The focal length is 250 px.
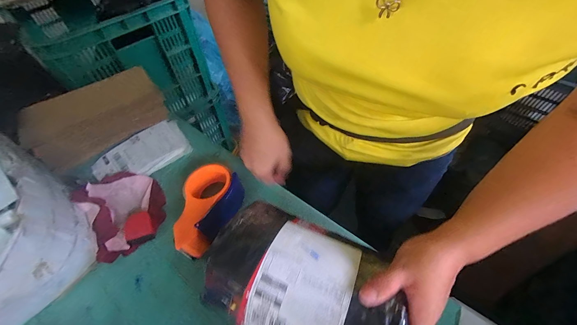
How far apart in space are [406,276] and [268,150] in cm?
23.9

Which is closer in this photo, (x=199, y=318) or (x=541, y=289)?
(x=199, y=318)

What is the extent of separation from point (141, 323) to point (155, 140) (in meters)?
0.348

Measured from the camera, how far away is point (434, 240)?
0.272 metres

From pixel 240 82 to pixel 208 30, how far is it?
50.1 centimetres

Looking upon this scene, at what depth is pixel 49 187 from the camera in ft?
1.295

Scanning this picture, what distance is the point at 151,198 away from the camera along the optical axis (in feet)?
1.571

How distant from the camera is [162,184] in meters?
0.499

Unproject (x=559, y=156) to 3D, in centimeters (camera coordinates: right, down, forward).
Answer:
(28.3, -0.6, 26.1)

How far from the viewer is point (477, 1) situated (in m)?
0.144

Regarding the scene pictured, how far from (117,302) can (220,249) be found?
0.768 ft

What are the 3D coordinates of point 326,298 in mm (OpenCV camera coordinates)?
(39, 137, 252)

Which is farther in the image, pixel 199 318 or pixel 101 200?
pixel 101 200

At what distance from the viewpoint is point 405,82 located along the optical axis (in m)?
0.195

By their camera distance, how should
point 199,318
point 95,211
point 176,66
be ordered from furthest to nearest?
point 176,66 → point 95,211 → point 199,318

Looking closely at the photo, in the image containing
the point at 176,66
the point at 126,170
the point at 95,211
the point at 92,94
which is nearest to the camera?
the point at 95,211

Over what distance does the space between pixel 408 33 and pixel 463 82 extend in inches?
2.05

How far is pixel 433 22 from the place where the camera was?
15.9 cm

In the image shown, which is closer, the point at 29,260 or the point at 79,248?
the point at 29,260

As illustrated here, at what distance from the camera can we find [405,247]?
10.75 inches

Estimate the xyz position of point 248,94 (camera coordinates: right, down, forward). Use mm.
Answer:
(-56, -95, 351)

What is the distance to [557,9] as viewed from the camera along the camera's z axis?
13.3cm

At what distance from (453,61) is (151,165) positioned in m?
0.530
